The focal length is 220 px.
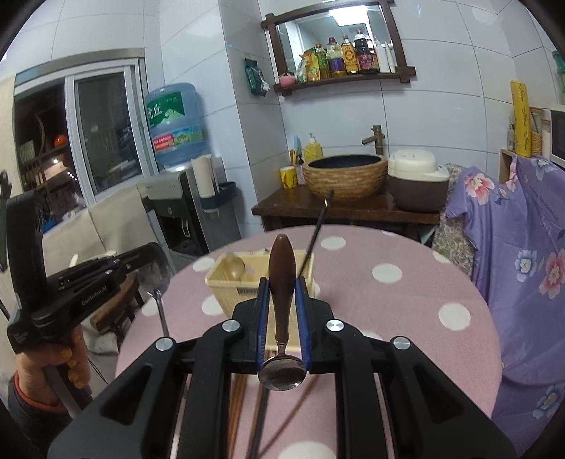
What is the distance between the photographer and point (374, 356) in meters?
0.06

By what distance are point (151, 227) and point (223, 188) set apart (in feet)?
1.58

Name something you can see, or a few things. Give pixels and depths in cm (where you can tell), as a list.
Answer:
- brown-handled spoon [281,276]: 12.1 cm
- dark chopstick [317,226]: 29.9 cm
- thin metal utensil [162,315]
- beige utensil basket [246,286]: 26.4 cm
- pink dotted round table [406,319]: 32.2 cm

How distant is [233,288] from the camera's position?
0.27 m

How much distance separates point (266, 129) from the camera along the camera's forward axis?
1.06m

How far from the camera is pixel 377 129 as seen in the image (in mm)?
906

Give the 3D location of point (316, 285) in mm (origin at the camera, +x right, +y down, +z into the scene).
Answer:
(73, 122, 460)

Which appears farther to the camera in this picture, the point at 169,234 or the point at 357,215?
the point at 169,234

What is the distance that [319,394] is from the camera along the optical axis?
0.24 meters

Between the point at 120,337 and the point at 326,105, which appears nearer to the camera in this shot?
the point at 120,337

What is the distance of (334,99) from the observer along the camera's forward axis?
1.00 meters

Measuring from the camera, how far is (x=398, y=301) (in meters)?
0.36

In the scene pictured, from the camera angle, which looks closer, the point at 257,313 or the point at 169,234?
the point at 257,313

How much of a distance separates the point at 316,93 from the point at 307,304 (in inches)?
48.50

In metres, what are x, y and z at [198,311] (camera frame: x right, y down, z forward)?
(-0.186, 0.182, 0.439)

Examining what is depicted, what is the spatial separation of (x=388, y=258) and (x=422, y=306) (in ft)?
0.57

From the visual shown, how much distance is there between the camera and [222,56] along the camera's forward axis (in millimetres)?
743

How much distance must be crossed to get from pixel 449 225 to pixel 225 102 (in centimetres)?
105.7
